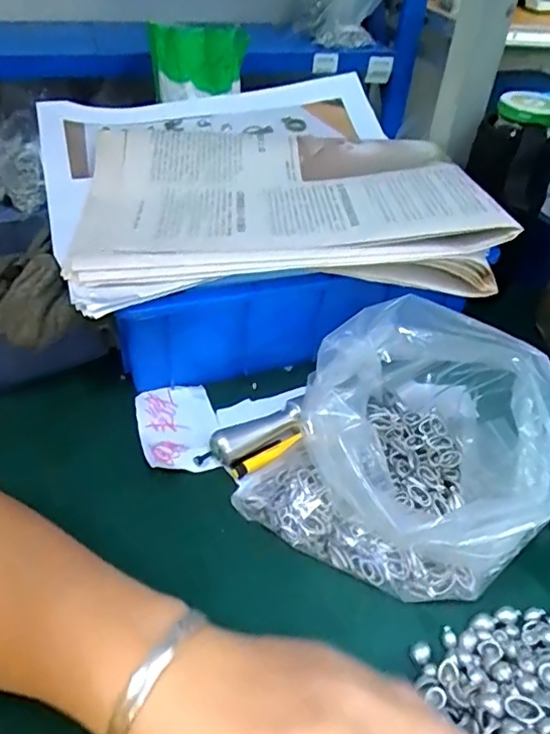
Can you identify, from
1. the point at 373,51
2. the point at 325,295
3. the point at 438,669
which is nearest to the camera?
the point at 438,669

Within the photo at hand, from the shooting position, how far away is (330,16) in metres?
1.626

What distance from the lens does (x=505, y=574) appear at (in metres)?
0.333

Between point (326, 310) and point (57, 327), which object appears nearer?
point (57, 327)

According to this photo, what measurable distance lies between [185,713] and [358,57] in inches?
71.05

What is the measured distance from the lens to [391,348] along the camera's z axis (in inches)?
14.79

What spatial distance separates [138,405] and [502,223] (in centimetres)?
26.5

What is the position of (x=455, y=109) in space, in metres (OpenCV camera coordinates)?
(0.149, -0.213, 0.481)

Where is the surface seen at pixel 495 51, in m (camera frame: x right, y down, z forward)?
(0.171, -0.245, 0.453)

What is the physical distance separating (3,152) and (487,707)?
88.74 inches

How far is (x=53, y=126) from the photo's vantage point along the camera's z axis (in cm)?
46.1

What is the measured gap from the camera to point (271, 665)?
0.216 m

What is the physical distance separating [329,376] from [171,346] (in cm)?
11.0

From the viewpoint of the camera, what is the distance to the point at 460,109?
0.482 metres

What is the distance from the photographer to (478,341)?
13.64 inches

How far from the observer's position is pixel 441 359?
0.364 m

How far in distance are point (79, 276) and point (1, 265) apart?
95 millimetres

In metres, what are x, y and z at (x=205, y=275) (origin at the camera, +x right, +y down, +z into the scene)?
(-0.043, -0.056, 0.359)

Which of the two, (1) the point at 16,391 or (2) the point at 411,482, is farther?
(1) the point at 16,391

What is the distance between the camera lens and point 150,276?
357 mm

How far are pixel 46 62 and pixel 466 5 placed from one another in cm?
187.0

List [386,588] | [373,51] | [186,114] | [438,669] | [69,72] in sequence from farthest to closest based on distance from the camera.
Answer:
[69,72]
[373,51]
[186,114]
[386,588]
[438,669]

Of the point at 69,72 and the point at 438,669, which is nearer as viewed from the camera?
the point at 438,669
